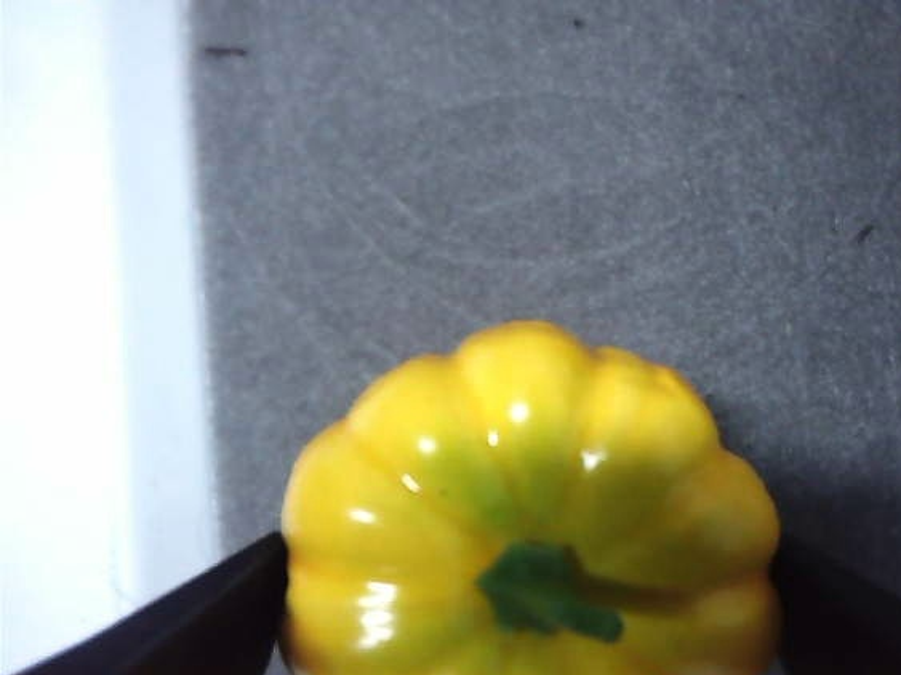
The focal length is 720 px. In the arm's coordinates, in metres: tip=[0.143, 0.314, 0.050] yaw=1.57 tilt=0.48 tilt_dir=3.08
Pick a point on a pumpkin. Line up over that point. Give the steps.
Pumpkin: at (528, 546)
Going straight down, the gripper lands at: (530, 554)
Offset right in the image ≈ -0.002 m
Offset up in the image ≈ 0.005 m
Image right, in the arm's axes = (cos(yaw), sin(yaw)) = (cos(1.57), sin(1.57)) = (0.001, 1.000)
Image up, in the arm's axes = (-sin(yaw), cos(yaw)) = (-1.000, 0.001)
Move = offset right * image right + offset up * image up = -0.002 * (0.001, 1.000) + 0.005 * (-1.000, 0.001) = (-0.005, -0.002) m
New position = tip + move = (0.143, 0.314) + (-0.005, -0.002) = (0.138, 0.312) m
Length of the move = sqrt((-0.005)^2 + (-0.002)^2) = 0.005 m
Already lined up (within 0.02 m)? 0.005 < 0.02, so yes
